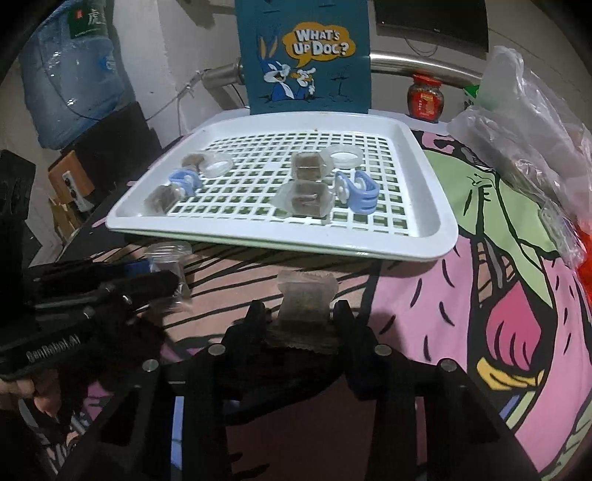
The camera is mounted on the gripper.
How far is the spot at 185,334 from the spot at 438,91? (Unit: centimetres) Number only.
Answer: 55.4
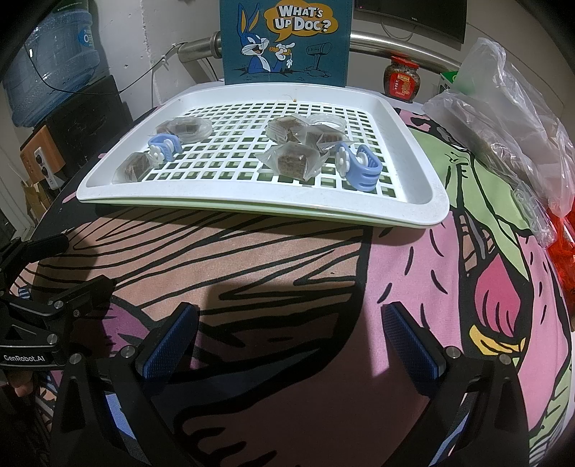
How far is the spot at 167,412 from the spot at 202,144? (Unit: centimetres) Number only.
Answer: 22.4
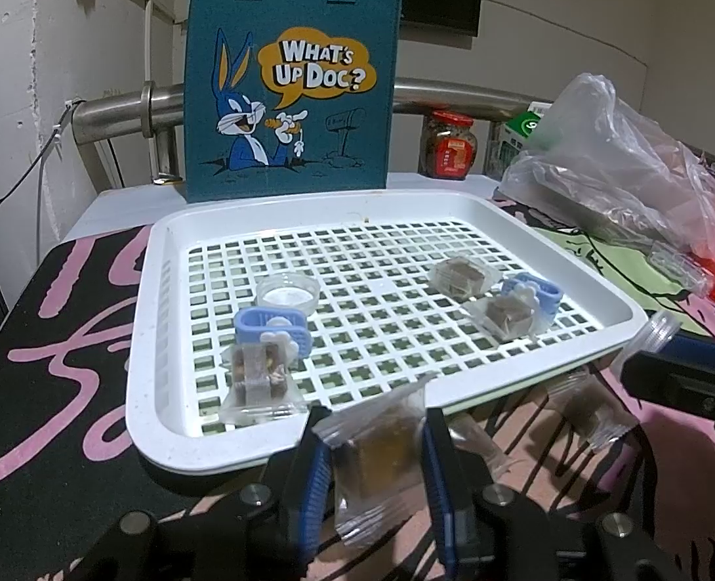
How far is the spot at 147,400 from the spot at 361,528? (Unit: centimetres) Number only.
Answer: 10.0
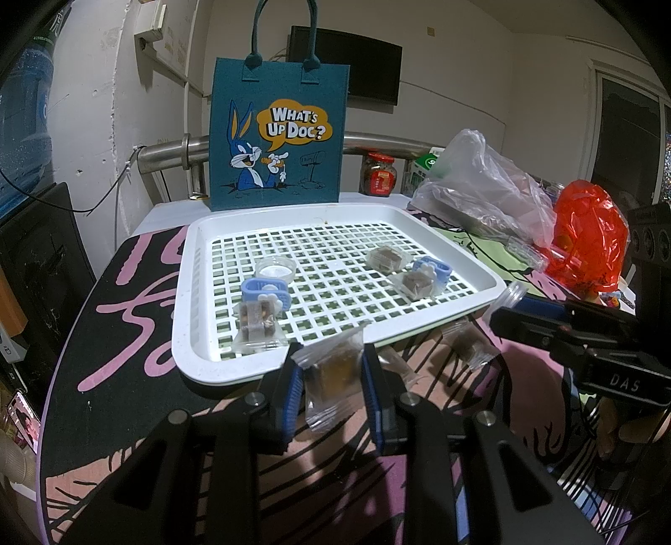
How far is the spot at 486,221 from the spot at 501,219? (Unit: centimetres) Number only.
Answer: 3.4
